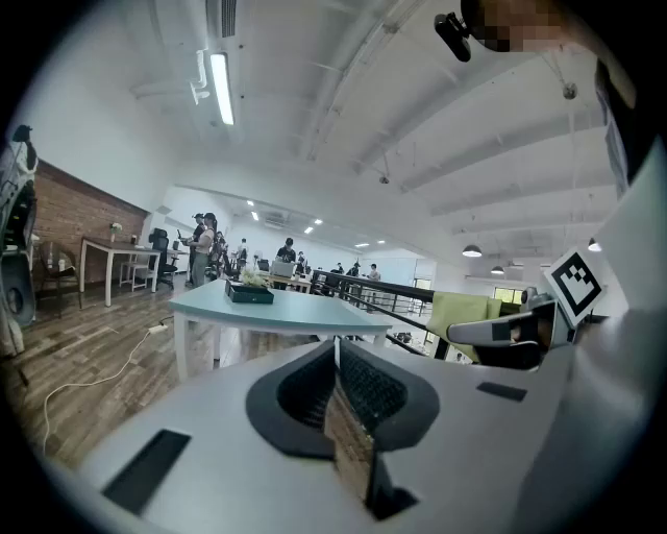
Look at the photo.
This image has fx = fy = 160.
Query: How far from the camera would you say pixel [235, 132] is?
Result: 215 cm.
Query: Does the camera see pixel [431, 177] at a greater distance than pixel [471, 222]? (yes/no)
Result: No.
Query: Is it the case that pixel [340, 201] is closer to the camera than pixel [361, 139]? (yes/no)
Result: No.
Query: Looking at this photo, what's the depth of pixel [269, 301]?
Result: 86 cm.
Query: What's the range from the camera to pixel [305, 203]?
Result: 317 cm.
